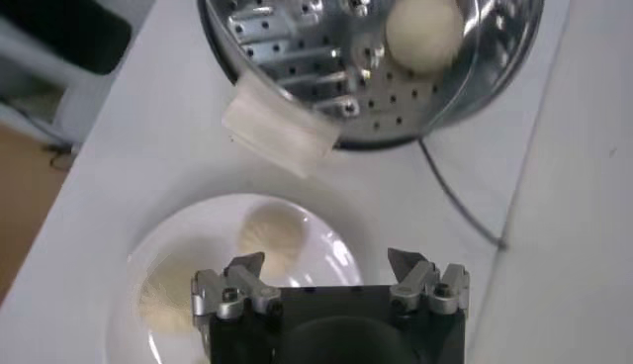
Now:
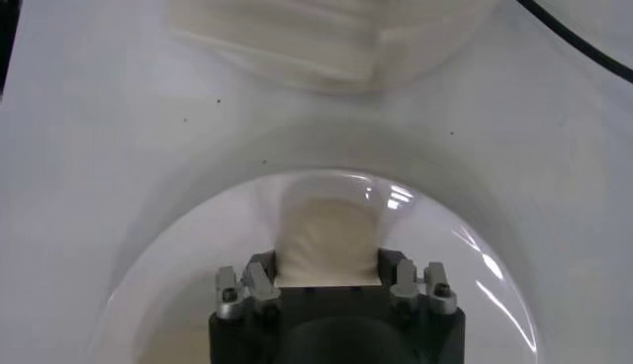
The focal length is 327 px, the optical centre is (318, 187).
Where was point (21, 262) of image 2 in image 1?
[90, 202]
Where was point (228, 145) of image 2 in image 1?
[231, 168]
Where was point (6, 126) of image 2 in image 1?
[102, 119]
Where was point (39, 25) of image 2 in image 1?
[137, 64]
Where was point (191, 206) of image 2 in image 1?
[199, 197]
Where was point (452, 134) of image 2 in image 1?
[359, 197]
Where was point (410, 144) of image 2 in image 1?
[334, 197]
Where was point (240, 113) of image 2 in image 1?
[243, 151]
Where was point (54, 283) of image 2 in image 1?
[106, 220]
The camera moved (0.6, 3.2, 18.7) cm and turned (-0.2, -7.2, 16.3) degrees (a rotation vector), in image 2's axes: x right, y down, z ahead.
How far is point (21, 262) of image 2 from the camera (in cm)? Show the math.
In image 1: (90, 202)
Lens distortion: small
With the camera's turn undone = (90, 202) rotated by (0.2, 7.2, -16.3) degrees = (158, 253)
Parallax in x = 158 - 21 = 137 px
Pixels from centre = 158 - 318 = -160 px
Depth = (focal length · move right - pixels from centre · move ahead) / parallax = (327 · 0.6 - (-160) · 18.7) / 137 = (196.2 - (-2992)) / 137 = 3188.2 / 137 = 23.3 cm
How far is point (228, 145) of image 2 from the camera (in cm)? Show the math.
In image 1: (231, 168)
Lens distortion: small
With the camera's turn undone = (231, 168) rotated by (0.2, 7.2, -16.3) degrees = (271, 186)
Parallax in x = 271 - 228 = 43 px
Pixels from centre = 271 - 318 = -47 px
Depth = (focal length · move right - pixels from centre · move ahead) / parallax = (327 · 0.6 - (-47) · 18.7) / 43 = (196.2 - (-878.9)) / 43 = 1075.1 / 43 = 25.0 cm
